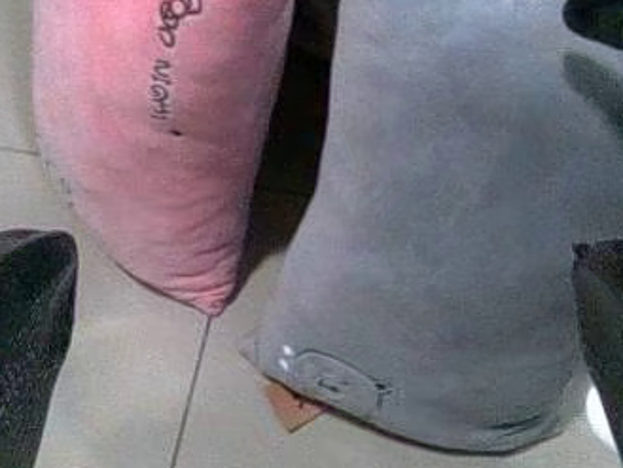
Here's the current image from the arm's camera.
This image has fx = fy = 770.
In this image, the depth of the spot at pixel (36, 192) is roughly 0.759 m.
The depth at the spot at pixel (192, 357) is 0.685 m.
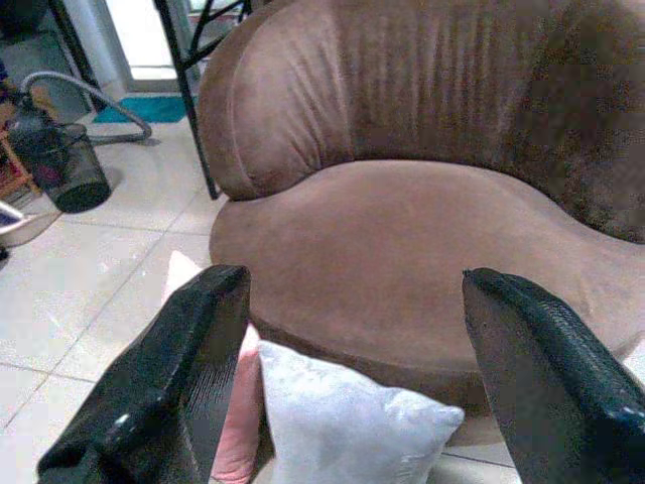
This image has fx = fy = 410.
In this image, the depth of the spot at pixel (481, 366) is roughly 0.097 m.
The depth at the spot at pixel (342, 30) is 0.788 m.
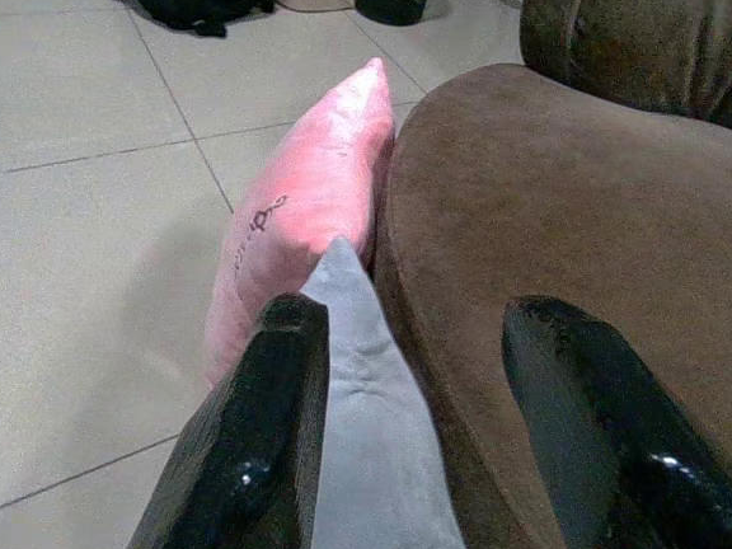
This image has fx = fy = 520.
In this image, the depth of the spot at pixel (619, 117) is roughly 0.454 m.
The depth at the spot at pixel (439, 383) is 0.307 m.
